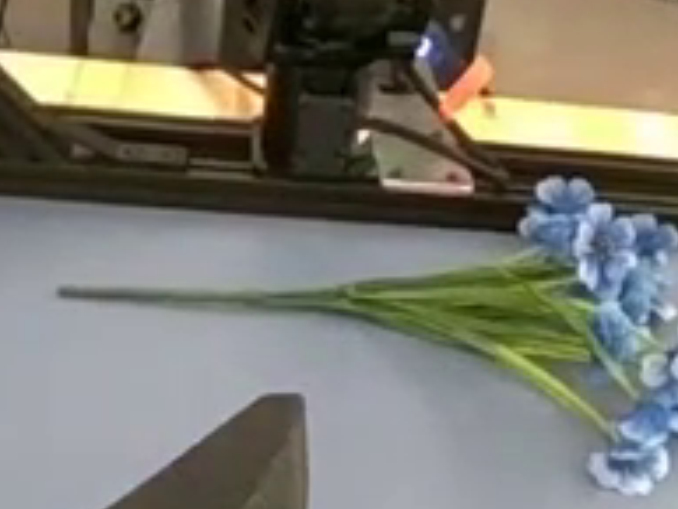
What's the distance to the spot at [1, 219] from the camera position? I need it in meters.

0.563 m

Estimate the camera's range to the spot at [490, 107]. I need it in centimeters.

75.7 cm

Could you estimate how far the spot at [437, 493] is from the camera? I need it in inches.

16.9 in

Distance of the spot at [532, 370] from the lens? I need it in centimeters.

48.8 cm

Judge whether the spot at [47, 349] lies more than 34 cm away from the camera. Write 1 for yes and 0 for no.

1

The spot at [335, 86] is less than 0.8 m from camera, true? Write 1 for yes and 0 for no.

1

